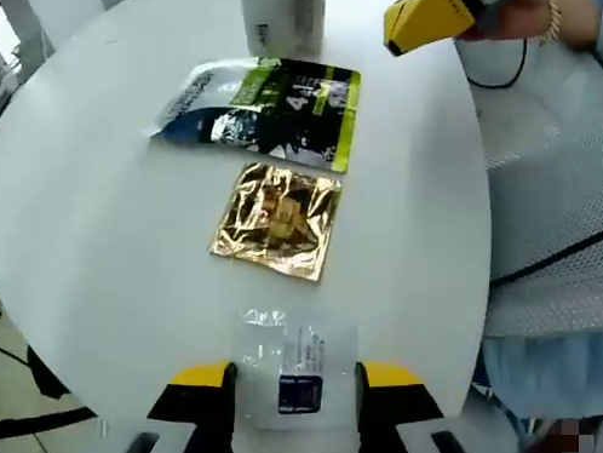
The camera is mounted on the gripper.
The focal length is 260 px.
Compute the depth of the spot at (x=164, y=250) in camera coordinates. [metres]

0.138

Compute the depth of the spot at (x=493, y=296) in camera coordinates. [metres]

0.131

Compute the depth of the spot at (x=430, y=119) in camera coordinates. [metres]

0.185

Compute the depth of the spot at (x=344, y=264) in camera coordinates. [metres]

0.138

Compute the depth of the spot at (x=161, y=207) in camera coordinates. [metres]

0.149

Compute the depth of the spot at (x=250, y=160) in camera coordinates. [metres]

0.161

